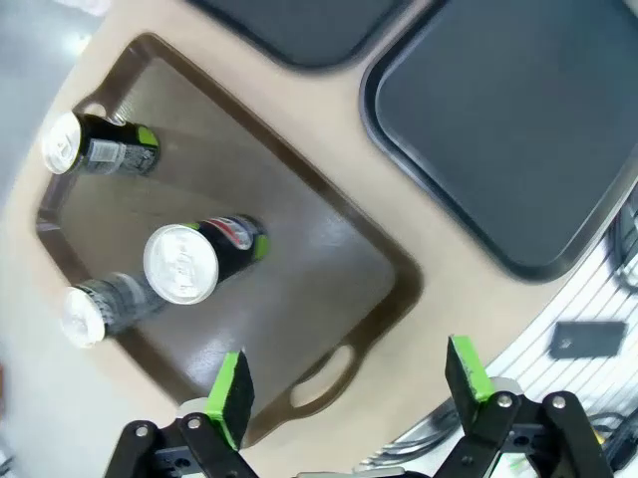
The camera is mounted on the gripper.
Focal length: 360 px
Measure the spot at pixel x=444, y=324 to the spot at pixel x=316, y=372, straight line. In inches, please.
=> 5.3
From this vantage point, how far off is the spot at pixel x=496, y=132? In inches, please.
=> 11.6
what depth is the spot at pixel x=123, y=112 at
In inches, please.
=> 13.4
